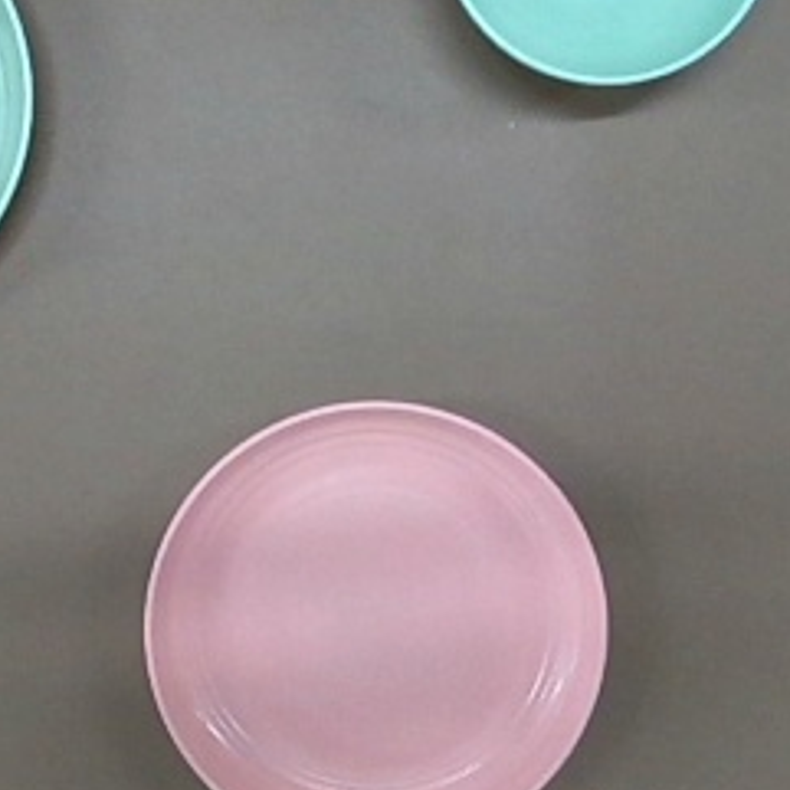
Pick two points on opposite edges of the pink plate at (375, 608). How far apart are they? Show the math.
Actual span: about 19.8 cm
Opposite edges: (145, 629), (604, 629)
Span in the image = 604 - 145 = 459 px
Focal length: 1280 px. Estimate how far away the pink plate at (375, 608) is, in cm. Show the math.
Distance = focal length * actual span / span in the image = 1280 * 19.8 / 459 = 55.2 cm
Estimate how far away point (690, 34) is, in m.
0.52
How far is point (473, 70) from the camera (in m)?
0.56
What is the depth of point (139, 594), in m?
0.57
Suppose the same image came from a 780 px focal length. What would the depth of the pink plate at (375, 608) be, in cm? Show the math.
Distance = focal length * actual span / span in the image = 780 * 19.8 / 459 = 33.6 cm
